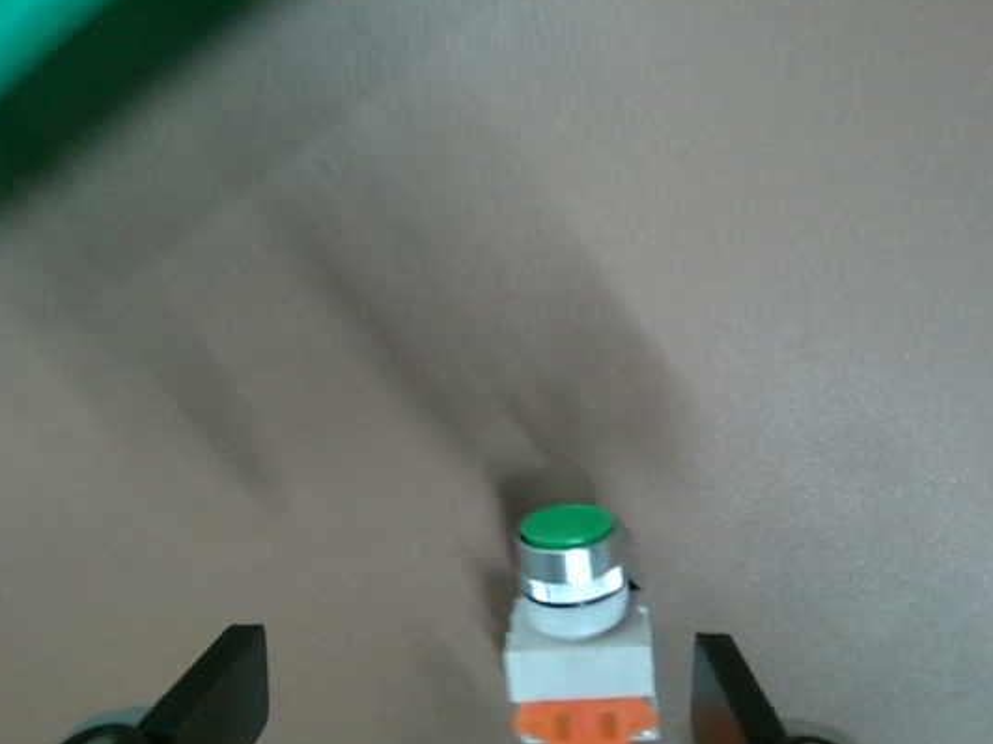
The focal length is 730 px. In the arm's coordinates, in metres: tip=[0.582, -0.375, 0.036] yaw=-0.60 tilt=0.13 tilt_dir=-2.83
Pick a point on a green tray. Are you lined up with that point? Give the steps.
Green tray: at (17, 21)
Where the gripper would land: (502, 590)
Gap right in the picture: about -0.100 m
Gap up in the picture: about 0.146 m
Picture right, in the arm's axes = (cos(yaw), sin(yaw)) = (cos(-0.60), sin(-0.60)) = (0.825, -0.565)
Picture up, in the arm's axes = (-sin(yaw), cos(yaw)) = (0.565, 0.825)
Move = gap right * picture right + gap up * picture up = -0.100 * (0.825, -0.565) + 0.146 * (0.565, 0.825) = (0.000, 0.177) m
Target = tip + move = (0.582, -0.375) + (0.000, 0.177) = (0.582, -0.198) m
Length of the move = sqrt(0.000^2 + 0.177^2) = 0.177 m
Lined up (within 0.02 m)? 0.177 >= 0.02, so no
